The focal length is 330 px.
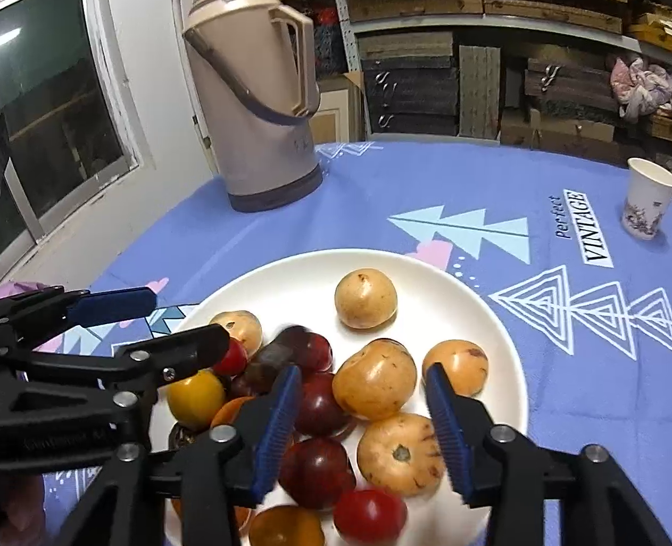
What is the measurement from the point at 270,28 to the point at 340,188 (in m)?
0.257

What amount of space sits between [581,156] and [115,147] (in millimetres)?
1904

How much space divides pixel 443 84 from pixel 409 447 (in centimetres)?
131.8

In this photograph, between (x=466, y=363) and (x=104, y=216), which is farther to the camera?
(x=104, y=216)

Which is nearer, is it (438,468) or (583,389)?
(438,468)

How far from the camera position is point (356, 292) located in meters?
0.227

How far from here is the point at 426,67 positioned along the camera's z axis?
106.2cm

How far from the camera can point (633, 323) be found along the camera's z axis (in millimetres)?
188

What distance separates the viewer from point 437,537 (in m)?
0.113

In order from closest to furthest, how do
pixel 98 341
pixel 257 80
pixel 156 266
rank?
pixel 98 341 → pixel 257 80 → pixel 156 266

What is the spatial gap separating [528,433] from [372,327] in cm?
13.3

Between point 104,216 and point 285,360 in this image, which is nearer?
point 285,360

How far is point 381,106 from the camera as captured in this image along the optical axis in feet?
4.131

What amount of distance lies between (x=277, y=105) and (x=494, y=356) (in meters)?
0.390

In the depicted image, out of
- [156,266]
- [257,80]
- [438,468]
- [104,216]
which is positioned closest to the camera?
[438,468]

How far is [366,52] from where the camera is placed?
1.132 m

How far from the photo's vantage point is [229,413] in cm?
15.9

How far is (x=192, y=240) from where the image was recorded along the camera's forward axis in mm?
446

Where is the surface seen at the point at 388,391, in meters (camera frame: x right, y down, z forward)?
(0.024, 0.056, 0.146)

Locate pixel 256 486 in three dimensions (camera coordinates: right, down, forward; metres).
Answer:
(-0.019, 0.048, 0.061)

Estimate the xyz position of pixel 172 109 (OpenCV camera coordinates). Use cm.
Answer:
(-75.1, -74.1, 121.3)

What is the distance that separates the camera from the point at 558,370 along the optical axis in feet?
0.605

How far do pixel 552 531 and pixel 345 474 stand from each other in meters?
0.125
